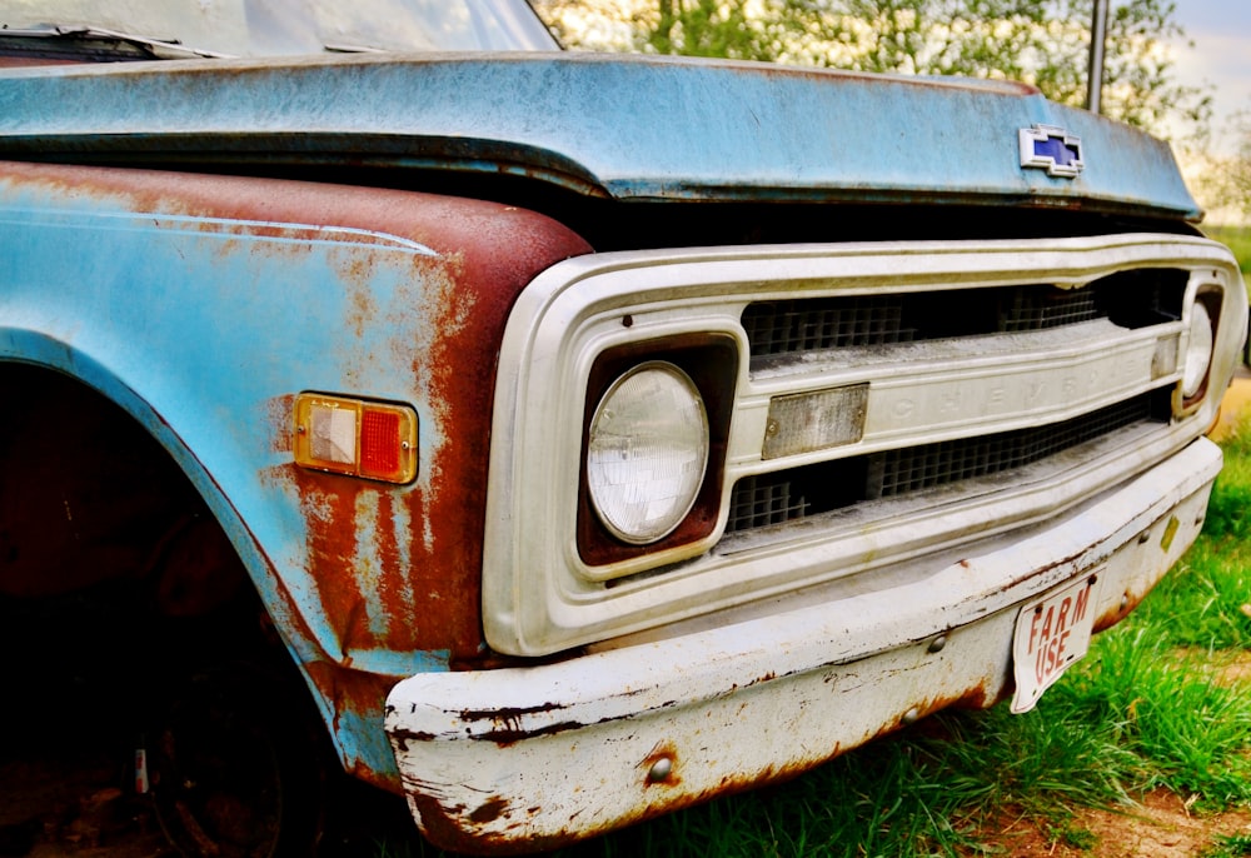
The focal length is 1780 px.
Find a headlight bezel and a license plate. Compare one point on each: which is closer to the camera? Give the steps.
Headlight bezel: at (717, 408), depth ≈ 183.9 cm
License plate: at (1051, 638), depth ≈ 226.0 cm
Depths: 183.9 < 226.0
Closer: headlight bezel
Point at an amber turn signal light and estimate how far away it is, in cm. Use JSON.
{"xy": [355, 437], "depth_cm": 171.5}
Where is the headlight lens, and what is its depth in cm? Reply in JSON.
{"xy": [647, 452], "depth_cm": 179.7}
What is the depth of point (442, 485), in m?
1.685
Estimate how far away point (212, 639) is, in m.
2.318
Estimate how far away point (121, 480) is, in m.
2.287
